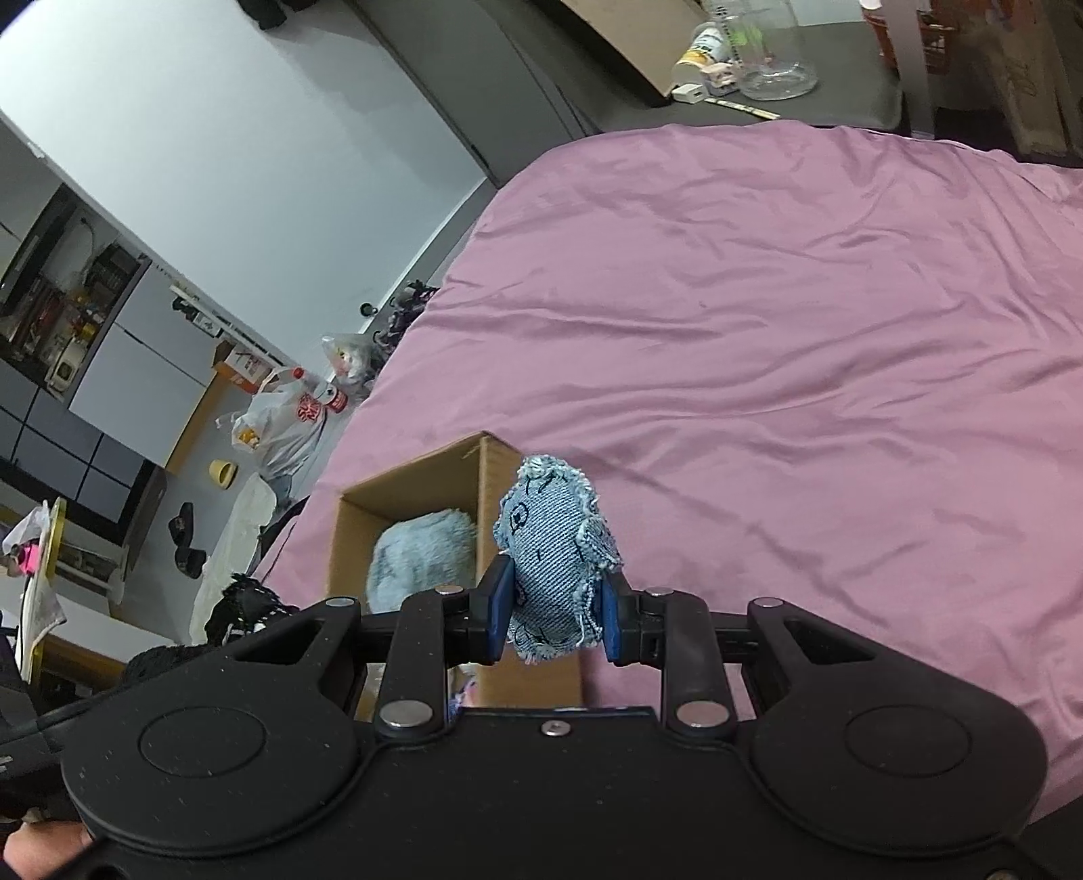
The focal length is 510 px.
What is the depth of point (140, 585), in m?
1.855
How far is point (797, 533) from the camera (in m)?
0.261
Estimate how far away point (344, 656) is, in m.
0.076
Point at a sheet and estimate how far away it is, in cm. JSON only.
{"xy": [803, 353], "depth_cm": 31.2}
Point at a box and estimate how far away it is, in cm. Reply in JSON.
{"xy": [419, 493], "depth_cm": 34.8}
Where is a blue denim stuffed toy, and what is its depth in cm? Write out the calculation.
Pixel: (550, 526)
Edge pixels: (543, 455), (572, 650)
Size in the image = √((572 − 543)² + (650 − 455)²) = 197 px
Physical size ≈ 5.6 cm
Distance from the camera = focal length × physical size ÷ size in the image = 510 × 5.6 ÷ 197 = 14.5 cm
